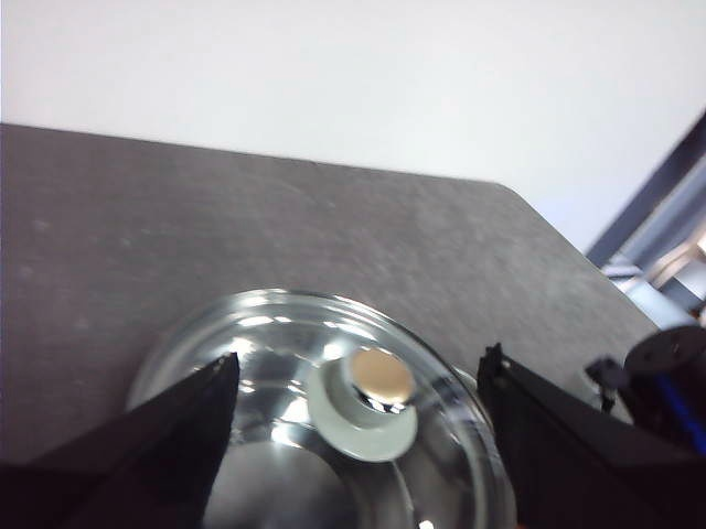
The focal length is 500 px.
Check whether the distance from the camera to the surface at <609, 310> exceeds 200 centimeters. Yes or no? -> no
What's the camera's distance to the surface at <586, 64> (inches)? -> 39.3 inches
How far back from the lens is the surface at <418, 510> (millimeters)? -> 376 millimeters
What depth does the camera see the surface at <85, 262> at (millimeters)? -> 506 millimeters
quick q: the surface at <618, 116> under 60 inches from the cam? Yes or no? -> yes
